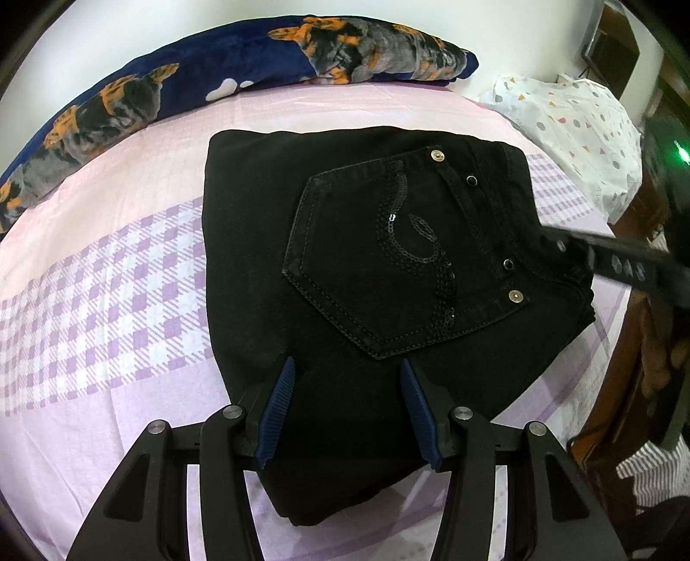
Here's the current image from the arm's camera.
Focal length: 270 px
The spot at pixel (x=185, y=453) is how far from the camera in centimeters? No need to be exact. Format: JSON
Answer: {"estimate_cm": 6}
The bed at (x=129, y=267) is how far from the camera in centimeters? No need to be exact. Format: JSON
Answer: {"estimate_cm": 15}
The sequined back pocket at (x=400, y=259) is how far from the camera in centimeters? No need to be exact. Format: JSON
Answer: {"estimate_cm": 14}
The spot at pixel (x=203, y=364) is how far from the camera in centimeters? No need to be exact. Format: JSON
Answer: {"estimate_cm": 13}
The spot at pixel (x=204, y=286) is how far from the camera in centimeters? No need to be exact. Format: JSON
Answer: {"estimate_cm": 15}
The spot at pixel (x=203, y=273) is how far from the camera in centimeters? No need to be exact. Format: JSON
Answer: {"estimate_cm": 16}
